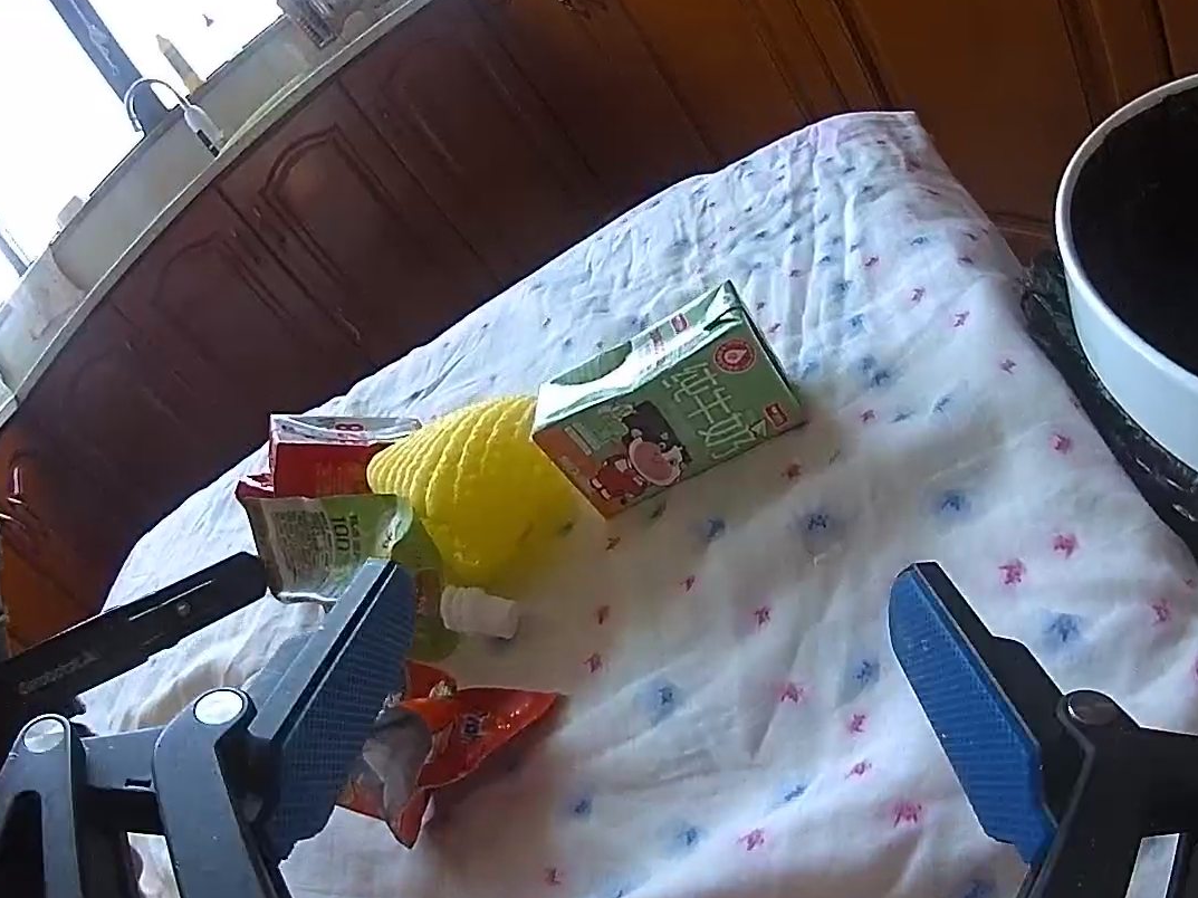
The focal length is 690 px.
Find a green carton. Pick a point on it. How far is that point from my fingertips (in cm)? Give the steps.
Where the fingertips would meet: at (649, 566), depth ≈ 12.9 cm
Green carton: at (696, 391), depth ≈ 21.6 cm
Forward = object depth − fingertip depth = 21.6 − 12.9 = 8.7 cm
Right of the fingertips ≈ 1.5 cm
Down from the fingertips ≈ -3.2 cm
Distance = √(forward² + right² + down²) = √(8.7² + 1.5² + (-3.2)²) = 9.4 cm
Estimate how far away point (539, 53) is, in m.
1.287
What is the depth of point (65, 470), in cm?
112.3
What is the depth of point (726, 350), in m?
0.208
